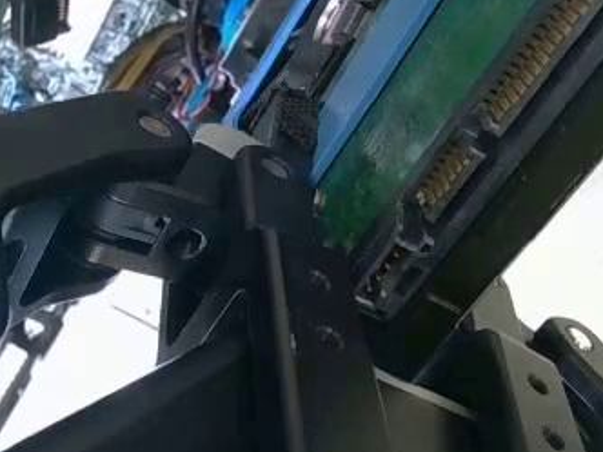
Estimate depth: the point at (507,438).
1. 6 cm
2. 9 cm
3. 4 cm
2
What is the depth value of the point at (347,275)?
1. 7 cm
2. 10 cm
2
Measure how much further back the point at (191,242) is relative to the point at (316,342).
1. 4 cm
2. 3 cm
2
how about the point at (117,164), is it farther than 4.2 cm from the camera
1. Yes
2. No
1
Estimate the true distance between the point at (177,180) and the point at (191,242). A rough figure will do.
1 cm
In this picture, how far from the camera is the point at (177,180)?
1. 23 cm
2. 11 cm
2
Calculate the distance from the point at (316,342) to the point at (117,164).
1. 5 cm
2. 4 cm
2
